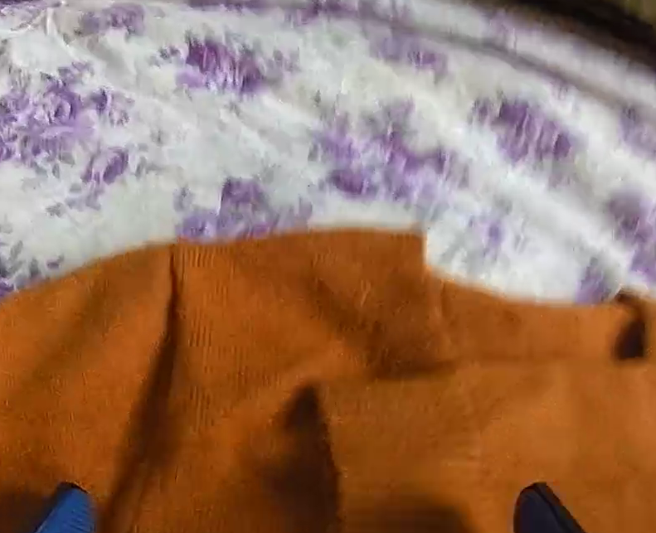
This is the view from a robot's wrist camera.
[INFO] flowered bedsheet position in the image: <225, 94>
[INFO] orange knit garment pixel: <308, 433>
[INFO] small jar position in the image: small jar not visible
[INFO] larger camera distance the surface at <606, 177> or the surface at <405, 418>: the surface at <606, 177>
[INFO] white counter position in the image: not found
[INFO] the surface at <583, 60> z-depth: 10.9 in
